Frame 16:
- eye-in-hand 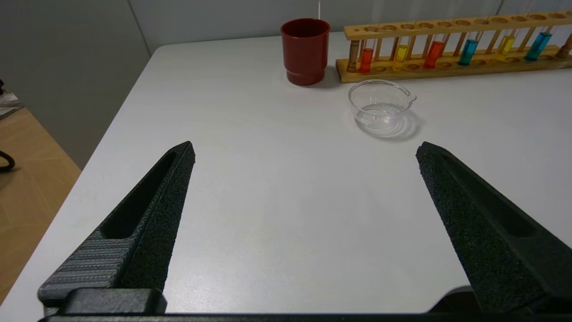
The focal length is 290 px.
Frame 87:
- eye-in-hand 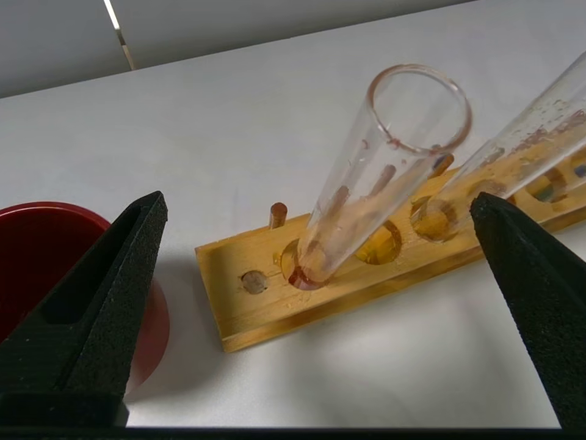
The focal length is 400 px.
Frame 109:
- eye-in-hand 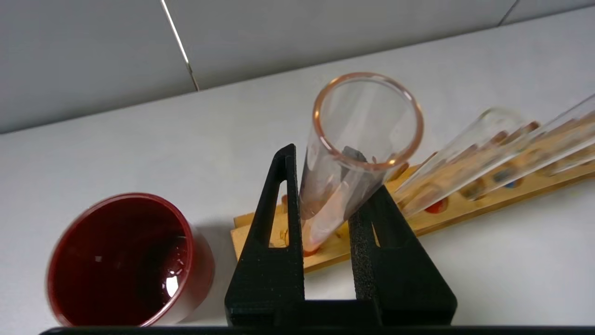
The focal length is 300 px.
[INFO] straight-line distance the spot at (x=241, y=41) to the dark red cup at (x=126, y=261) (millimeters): 228
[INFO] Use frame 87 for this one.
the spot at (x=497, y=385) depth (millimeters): 233
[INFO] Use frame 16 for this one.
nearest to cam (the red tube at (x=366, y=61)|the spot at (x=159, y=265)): spot at (x=159, y=265)
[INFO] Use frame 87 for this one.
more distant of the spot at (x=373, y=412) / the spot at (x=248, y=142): spot at (x=248, y=142)
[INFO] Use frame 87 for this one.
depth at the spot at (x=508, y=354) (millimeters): 240
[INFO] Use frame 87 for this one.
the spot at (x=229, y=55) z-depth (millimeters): 307
